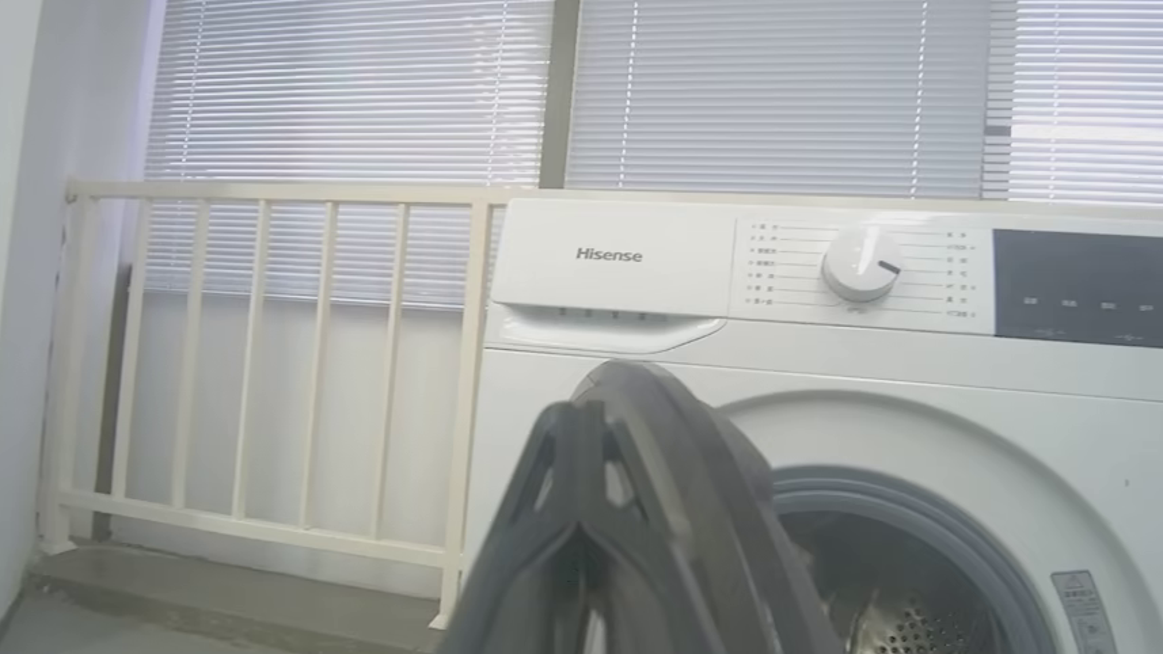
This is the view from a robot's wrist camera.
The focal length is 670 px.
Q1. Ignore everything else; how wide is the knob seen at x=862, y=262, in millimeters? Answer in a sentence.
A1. A gripper closing on the knob seen at x=862, y=262 needs an opening of about 50 millimeters.

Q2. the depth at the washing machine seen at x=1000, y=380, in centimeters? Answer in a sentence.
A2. The z-distance from the camera to the washing machine seen at x=1000, y=380 is 44.3 centimeters.

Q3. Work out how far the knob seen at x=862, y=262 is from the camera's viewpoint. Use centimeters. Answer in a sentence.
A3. The knob seen at x=862, y=262 has a depth from the camera of 46.0 centimeters.

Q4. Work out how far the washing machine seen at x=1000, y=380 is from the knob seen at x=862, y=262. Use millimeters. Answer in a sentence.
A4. Measured point to point, the washing machine seen at x=1000, y=380 and the knob seen at x=862, y=262 are 119 millimeters apart.

